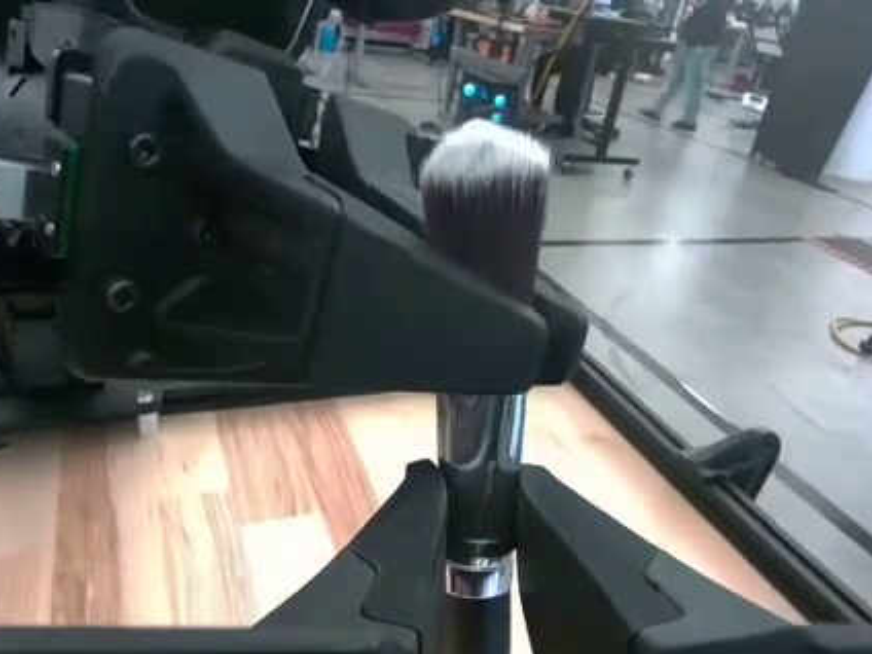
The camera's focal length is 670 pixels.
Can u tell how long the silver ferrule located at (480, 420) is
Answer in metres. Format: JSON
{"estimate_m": 0.024}
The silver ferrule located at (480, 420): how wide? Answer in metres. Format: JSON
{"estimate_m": 0.011}
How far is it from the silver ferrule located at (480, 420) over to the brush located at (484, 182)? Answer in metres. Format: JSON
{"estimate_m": 0.033}
